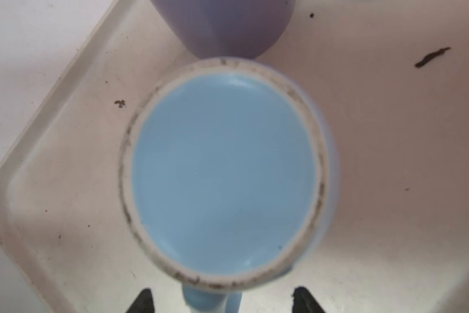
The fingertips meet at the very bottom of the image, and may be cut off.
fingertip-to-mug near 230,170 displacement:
Right by 0 cm, up by 5 cm, forward by 0 cm.
